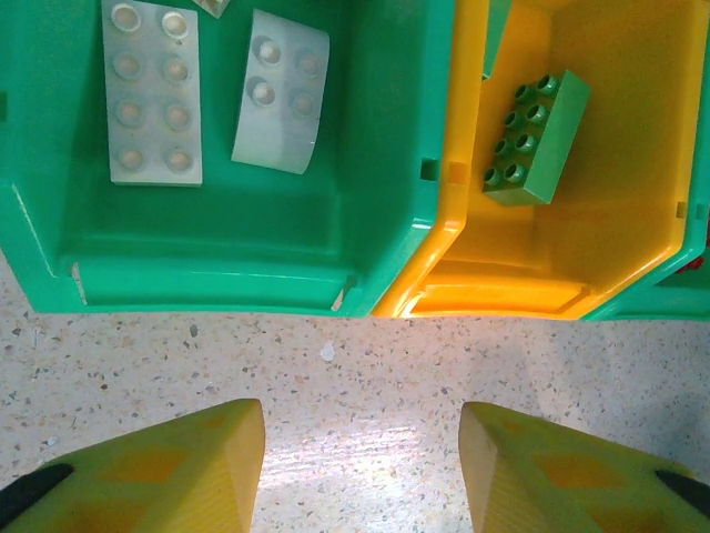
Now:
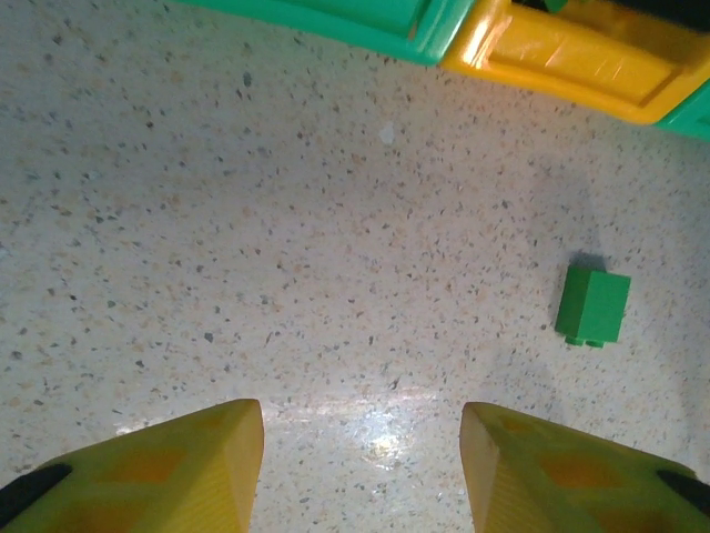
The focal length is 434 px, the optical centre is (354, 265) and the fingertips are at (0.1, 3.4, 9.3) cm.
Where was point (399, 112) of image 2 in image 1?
[338, 331]
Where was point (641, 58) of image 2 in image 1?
[551, 286]
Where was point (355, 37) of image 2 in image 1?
[290, 311]
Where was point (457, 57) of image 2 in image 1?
[384, 311]
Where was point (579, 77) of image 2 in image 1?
[499, 304]
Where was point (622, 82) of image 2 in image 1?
[538, 301]
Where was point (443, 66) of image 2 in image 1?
[373, 316]
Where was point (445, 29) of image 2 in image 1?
[369, 299]
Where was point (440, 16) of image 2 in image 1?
[362, 293]
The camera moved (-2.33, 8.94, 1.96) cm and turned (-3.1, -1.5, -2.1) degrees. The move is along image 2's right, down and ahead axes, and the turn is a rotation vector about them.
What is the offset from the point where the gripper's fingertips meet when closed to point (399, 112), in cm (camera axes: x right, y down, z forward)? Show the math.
Same point in image 1: (338, 331)
Lens distortion: small
With the camera's turn undone = (338, 331) rotated by (3.1, 1.5, 2.1) degrees = (347, 307)
Disparity in y = 307 - 112 = 195 px
Pixels from centre = 307 - 265 = 42 px
Depth = (focal length * move down - pixels from centre * move ahead) / disparity = (434 * 8.94 - 42 * 1.96) / 195 = (3879.96 - 82.32) / 195 = 3797.64 / 195 = 19.5 cm
Right of the camera = (x - centre x) * depth / focal length = (399 - 354) * 19.5 / 434 = 2.0 cm
Down from the camera = (y - centre y) * depth / focal length = (112 - 265) * 19.5 / 434 = -6.9 cm
Offset = (right, down, depth) - fingertips = (2.0, -6.9, 19.5) - (0.1, 3.4, 9.3) = (1.9, -10.3, 10.2) cm
Between the fingers? no
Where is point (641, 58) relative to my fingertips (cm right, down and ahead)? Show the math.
Same point in image 1: (551, 286)
Lens distortion: small
With the camera's turn undone = (551, 286) rotated by (3.1, 1.5, 2.1) degrees = (564, 270)
Disparity in y = 270 - 58 = 212 px
Pixels from centre = 270 - 265 = 5 px
Depth = (focal length * move down - pixels from centre * move ahead) / disparity = (434 * 8.94 - 5 * 1.96) / 212 = (3879.96 - 9.8) / 212 = 3870.16 / 212 = 18.3 cm
Right of the camera ≈ 12.3 cm
Down from the camera ≈ -8.9 cm
Offset = (right, down, depth) - fingertips = (12.3, -8.9, 18.3) - (0.1, 3.4, 9.3) = (12.2, -12.3, 9.0) cm
Between the fingers? no
